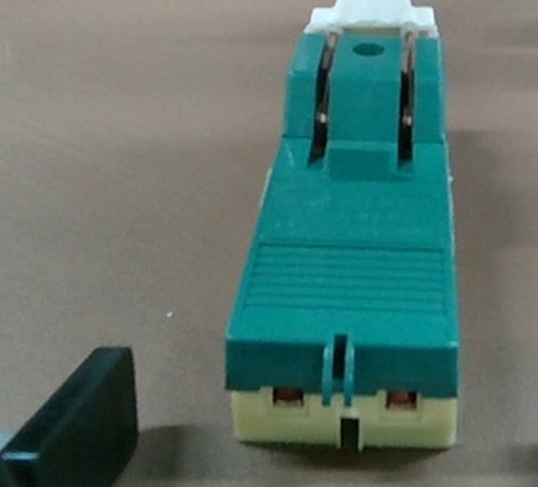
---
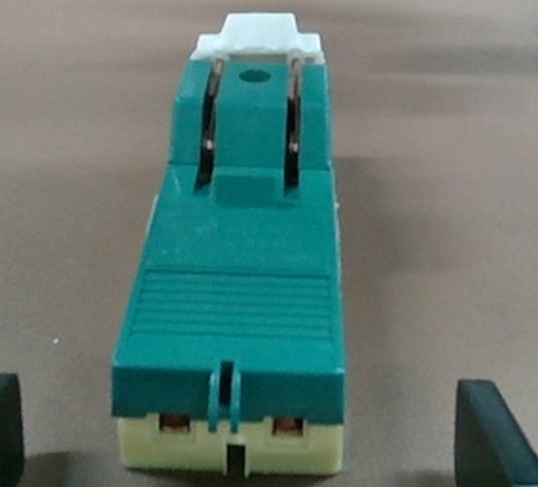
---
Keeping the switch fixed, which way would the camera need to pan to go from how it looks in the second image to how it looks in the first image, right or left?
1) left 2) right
1
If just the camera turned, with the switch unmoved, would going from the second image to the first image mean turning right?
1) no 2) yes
1
